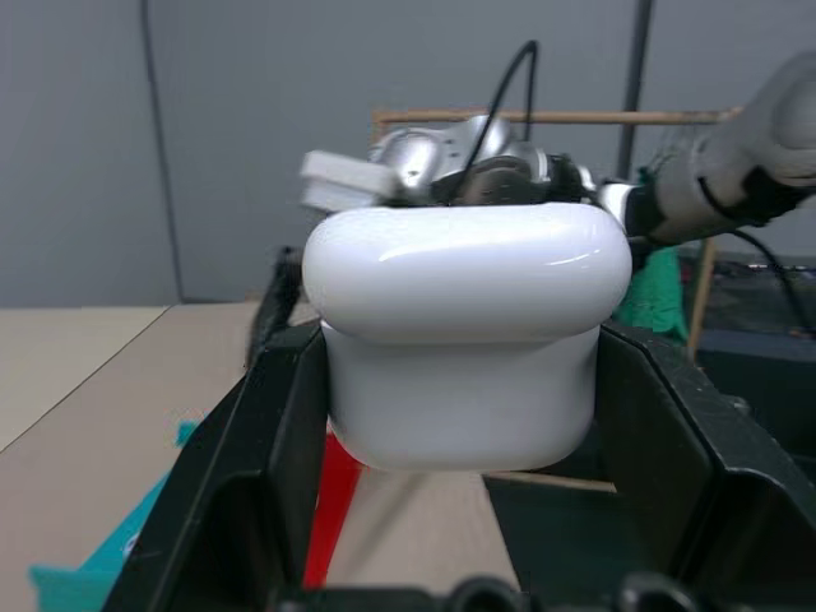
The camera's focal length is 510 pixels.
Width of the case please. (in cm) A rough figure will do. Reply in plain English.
That'd be about 5cm.
